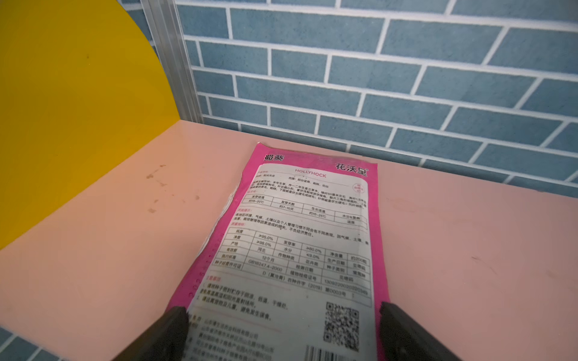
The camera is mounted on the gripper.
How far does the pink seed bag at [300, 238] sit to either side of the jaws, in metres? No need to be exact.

0.01 m right.

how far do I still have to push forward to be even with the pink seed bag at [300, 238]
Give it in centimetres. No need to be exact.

Approx. 4 cm.

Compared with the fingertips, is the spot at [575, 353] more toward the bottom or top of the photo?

Bottom.

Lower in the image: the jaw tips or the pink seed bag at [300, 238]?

The jaw tips.

